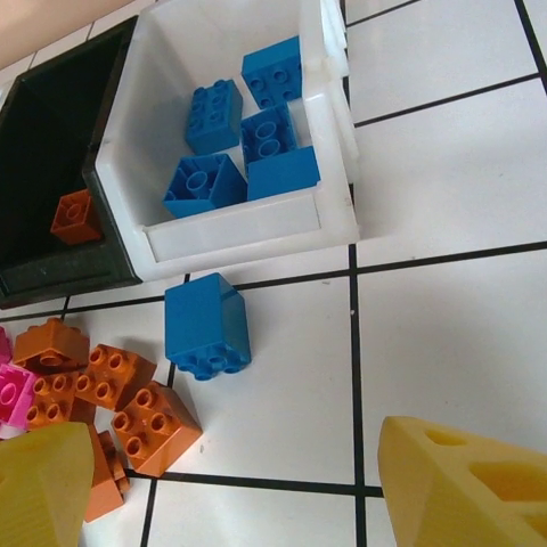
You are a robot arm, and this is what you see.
**Question:** If you start at the blue lego located at (x=206, y=331) and move toward the blue brick located at (x=214, y=119) in the picture, do you go down or up?
**Answer:** up

**Question:** Moving the gripper 0.1 m ahead, are its fingertips left short of the blue brick located at (x=214, y=119)? Return a boolean.
**Answer:** true

**Question:** Horizontally in the frame, is the hand to the right or left of the orange brick located at (x=156, y=427)?
**Answer:** right

